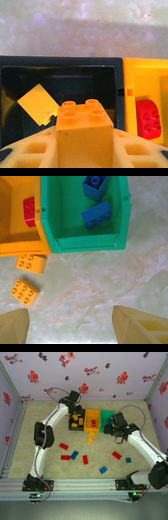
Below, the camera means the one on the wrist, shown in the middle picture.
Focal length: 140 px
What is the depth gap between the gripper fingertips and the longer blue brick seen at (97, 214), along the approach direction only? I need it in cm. 16.5 cm
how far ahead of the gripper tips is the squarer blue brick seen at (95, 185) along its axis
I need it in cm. 18.7 cm
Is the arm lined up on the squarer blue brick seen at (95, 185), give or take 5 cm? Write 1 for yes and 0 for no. 0
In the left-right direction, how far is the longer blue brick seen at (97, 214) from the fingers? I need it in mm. right: 46 mm
